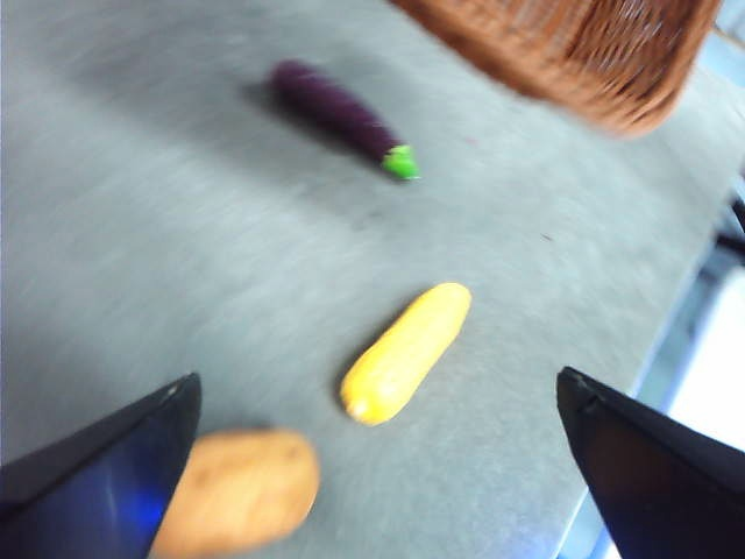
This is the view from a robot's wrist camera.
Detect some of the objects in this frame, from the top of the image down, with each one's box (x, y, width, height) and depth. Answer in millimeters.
1. brown wicker basket: [392, 0, 327, 135], 316 mm
2. purple eggplant: [271, 61, 147, 118], 489 mm
3. yellow squash: [340, 283, 131, 142], 333 mm

